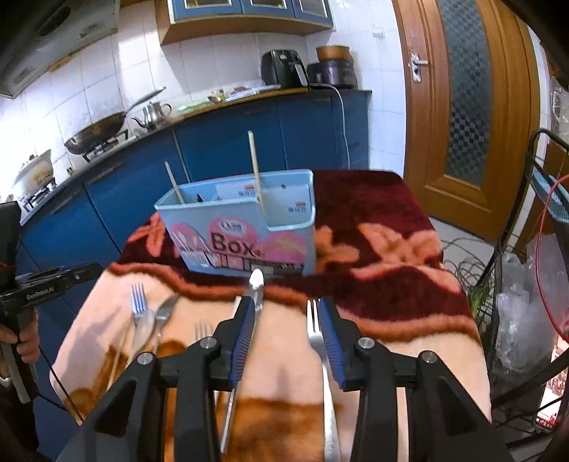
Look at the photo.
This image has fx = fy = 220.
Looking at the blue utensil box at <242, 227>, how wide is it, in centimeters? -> roughly 12.4cm
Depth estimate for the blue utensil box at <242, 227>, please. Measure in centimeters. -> 22.2cm.
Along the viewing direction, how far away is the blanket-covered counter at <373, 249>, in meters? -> Maybe 0.278m.
